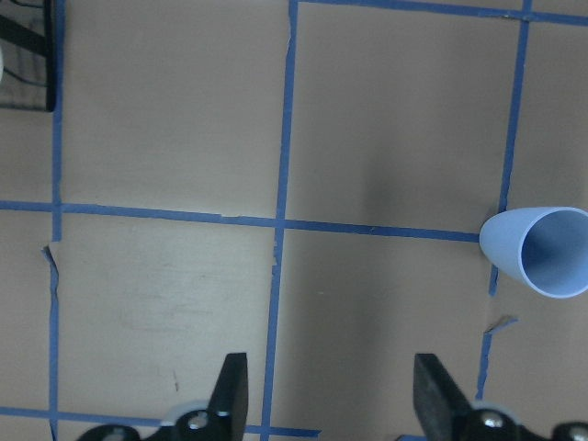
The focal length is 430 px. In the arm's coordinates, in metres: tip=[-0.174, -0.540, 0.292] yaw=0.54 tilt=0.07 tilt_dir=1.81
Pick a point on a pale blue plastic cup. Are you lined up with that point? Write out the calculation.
Pale blue plastic cup: pixel (537, 243)
Where the gripper would land: (304, 261)
Error right in the picture: about 0.250 m
Error up in the picture: about 0.015 m
Picture right, in the arm's axes = (cos(yaw), sin(yaw)) = (cos(0.54), sin(0.54)) = (0.858, 0.514)
Picture up, in the arm's axes = (-sin(yaw), cos(yaw)) = (-0.514, 0.858)
Move = error right * picture right + error up * picture up = 0.250 * (0.858, 0.514) + 0.015 * (-0.514, 0.858) = (0.207, 0.141) m
Target = tip + move = (-0.174, -0.540) + (0.207, 0.141) = (0.033, -0.399) m
Distance to move = sqrt(0.207^2 + 0.141^2) = 0.250 m
Lined up (within 0.02 m)? 0.250 >= 0.02, so no
